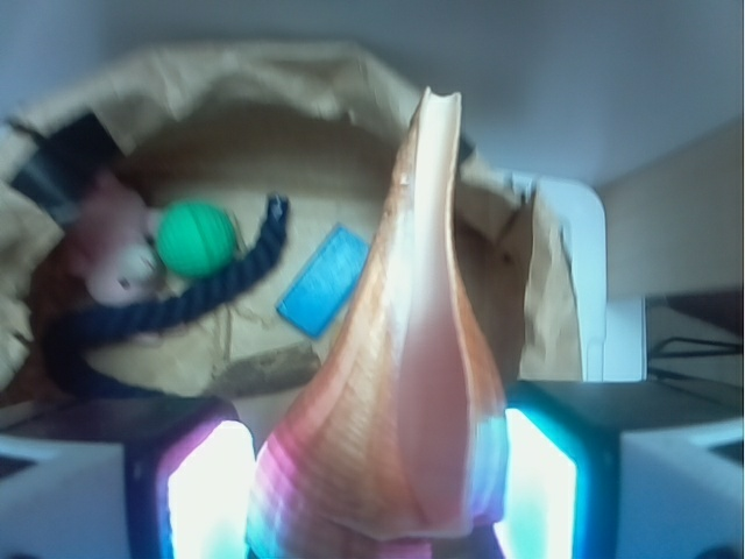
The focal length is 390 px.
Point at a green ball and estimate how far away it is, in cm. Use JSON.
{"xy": [196, 240], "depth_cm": 18.0}
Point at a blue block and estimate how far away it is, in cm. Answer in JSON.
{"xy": [326, 298], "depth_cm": 21.4}
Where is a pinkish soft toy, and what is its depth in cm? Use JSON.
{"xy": [116, 240], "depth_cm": 17.3}
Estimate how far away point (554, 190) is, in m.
0.28
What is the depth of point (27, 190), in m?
0.11
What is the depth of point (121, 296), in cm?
17.7
